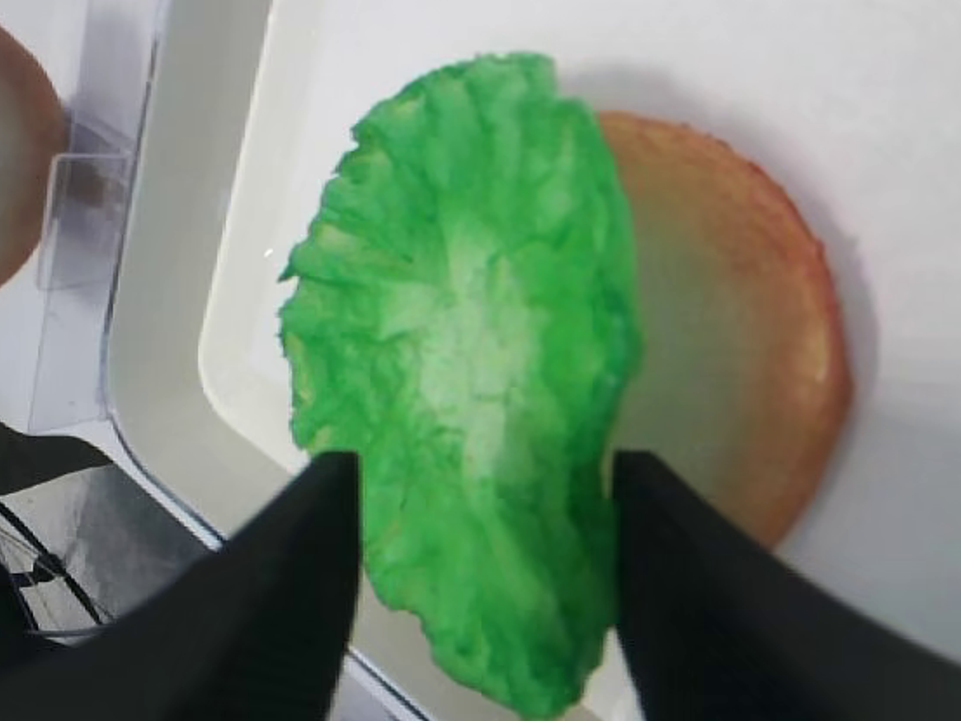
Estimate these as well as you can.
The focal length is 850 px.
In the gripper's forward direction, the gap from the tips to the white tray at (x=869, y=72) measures 4.6 centimetres.
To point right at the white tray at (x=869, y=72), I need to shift 6.6 centimetres right and 5.6 centimetres up.
